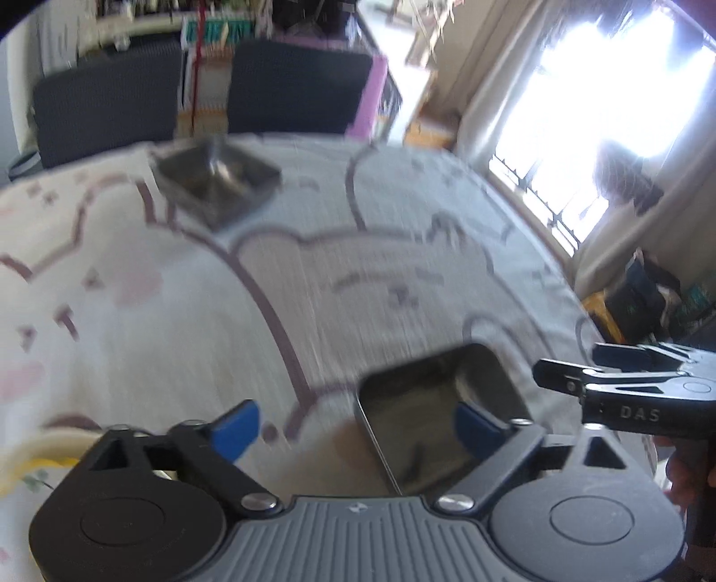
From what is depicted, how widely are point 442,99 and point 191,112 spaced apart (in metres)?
2.121

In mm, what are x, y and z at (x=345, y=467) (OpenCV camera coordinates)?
(-8, 101, 226)

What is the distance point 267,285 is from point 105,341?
154mm

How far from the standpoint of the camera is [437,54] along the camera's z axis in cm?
198.8

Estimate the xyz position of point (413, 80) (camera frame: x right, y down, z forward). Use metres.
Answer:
(0.377, -1.634, 1.756)

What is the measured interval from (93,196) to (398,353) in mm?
402

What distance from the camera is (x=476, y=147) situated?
89.73 inches

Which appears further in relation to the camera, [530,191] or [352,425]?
[530,191]

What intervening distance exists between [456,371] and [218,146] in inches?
14.55

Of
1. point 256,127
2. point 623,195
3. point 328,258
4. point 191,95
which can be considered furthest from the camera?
point 191,95

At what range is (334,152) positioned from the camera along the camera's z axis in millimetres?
467

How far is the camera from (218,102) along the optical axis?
1.447 meters

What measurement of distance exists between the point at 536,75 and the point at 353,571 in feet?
9.963

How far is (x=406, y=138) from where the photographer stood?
2186mm

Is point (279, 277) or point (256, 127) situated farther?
point (256, 127)

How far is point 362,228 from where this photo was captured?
0.377 meters

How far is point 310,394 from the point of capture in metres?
0.250

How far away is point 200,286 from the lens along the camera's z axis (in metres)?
0.273

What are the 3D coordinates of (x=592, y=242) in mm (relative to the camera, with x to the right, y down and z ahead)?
(1545, -552, 1739)

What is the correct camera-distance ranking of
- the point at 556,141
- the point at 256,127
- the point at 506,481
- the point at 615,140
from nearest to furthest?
1. the point at 506,481
2. the point at 256,127
3. the point at 615,140
4. the point at 556,141

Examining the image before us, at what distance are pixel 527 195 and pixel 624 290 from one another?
1301 mm

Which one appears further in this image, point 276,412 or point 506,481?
point 276,412

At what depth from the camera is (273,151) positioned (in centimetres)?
42.6
